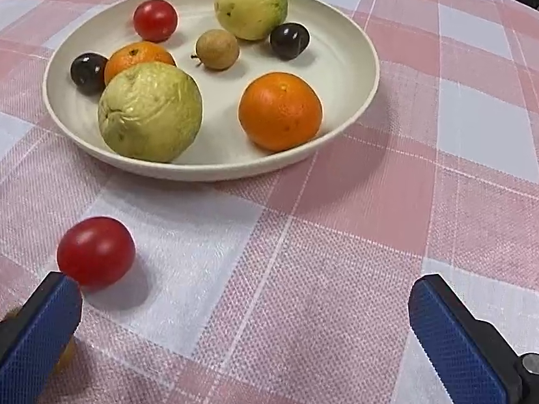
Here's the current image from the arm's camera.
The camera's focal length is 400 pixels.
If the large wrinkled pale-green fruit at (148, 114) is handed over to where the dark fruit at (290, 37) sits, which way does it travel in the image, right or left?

right

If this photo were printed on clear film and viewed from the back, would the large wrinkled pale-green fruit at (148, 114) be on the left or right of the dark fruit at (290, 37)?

right

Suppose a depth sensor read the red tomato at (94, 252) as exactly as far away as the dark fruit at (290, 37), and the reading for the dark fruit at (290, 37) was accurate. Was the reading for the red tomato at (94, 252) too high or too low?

too high

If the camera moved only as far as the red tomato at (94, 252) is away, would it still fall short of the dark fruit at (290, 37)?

yes

